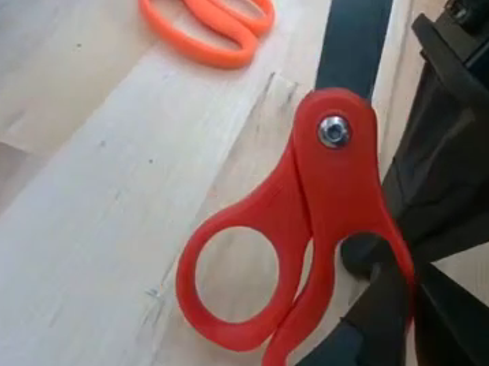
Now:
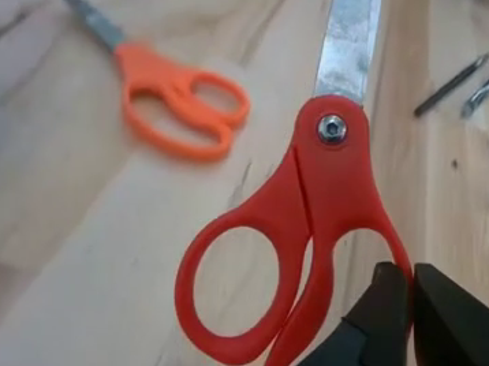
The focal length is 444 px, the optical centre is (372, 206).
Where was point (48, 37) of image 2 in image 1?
out of view
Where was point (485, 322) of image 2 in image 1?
on the gripper
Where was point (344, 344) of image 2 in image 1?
on the gripper
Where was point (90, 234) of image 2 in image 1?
[102, 127]
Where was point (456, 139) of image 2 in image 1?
hidden
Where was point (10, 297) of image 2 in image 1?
[16, 181]
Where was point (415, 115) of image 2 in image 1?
hidden
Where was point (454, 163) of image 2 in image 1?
hidden
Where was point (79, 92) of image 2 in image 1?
out of view
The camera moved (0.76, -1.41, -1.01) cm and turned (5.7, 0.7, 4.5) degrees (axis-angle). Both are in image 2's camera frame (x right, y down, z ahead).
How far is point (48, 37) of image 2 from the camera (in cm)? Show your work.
In image 1: out of view, so can't triangulate
Depth by eye ≈ 20.8 cm
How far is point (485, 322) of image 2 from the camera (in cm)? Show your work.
In image 1: it moves with the camera, so can't triangulate
Depth by eye ≈ 7.3 cm
